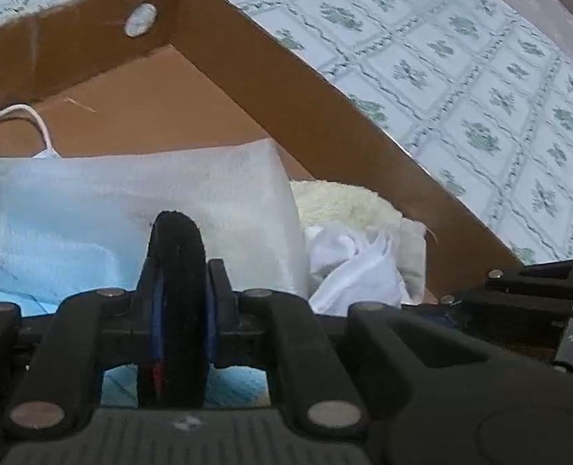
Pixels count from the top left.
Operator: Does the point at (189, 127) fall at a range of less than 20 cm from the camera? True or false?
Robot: false
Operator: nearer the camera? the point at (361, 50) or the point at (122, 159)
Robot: point at (122, 159)
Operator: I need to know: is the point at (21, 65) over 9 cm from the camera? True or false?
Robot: true
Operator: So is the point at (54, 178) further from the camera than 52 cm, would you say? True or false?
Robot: false
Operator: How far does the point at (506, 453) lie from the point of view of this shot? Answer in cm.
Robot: 5.6
